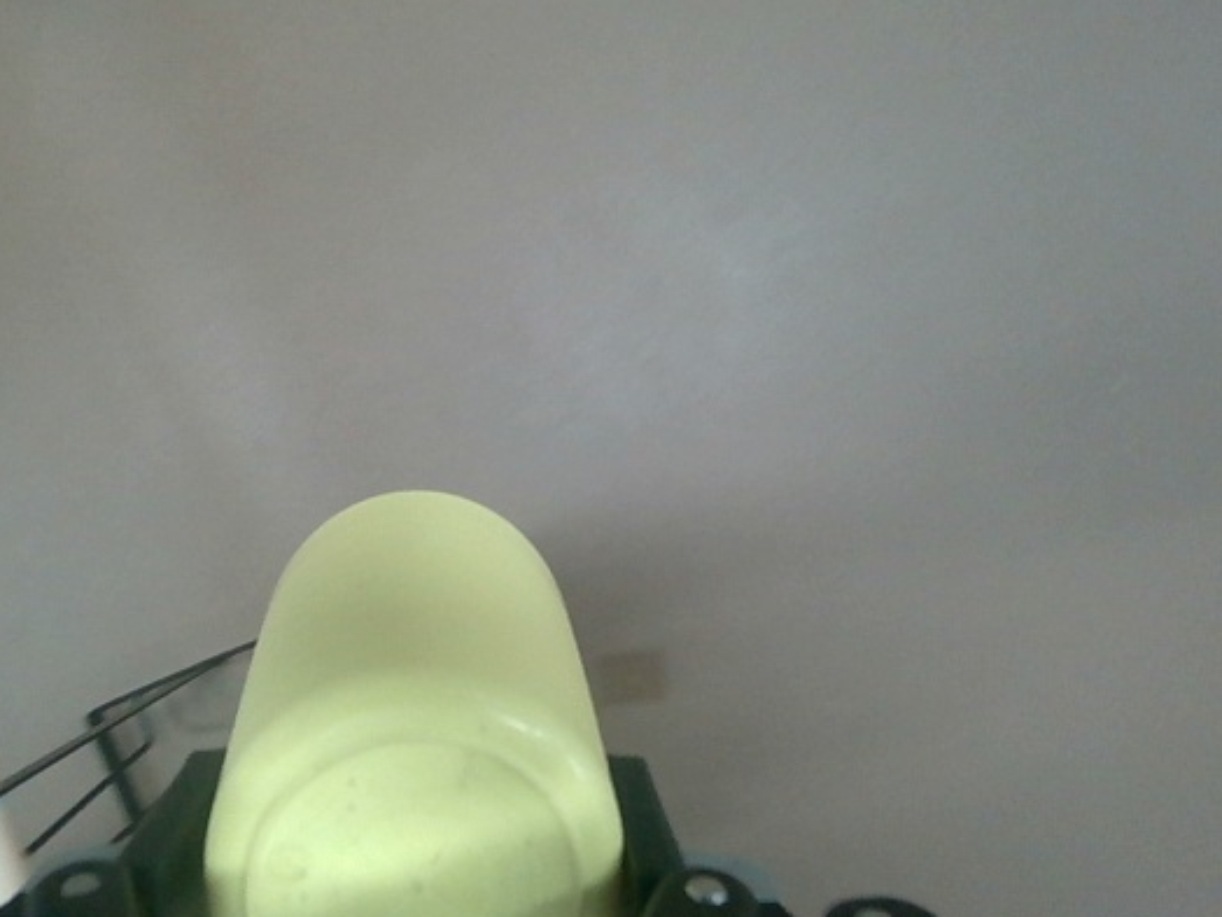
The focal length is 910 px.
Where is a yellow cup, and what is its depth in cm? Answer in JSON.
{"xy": [413, 848], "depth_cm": 12.5}
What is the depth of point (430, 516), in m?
0.184
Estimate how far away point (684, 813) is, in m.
0.405
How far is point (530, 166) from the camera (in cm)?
40.3
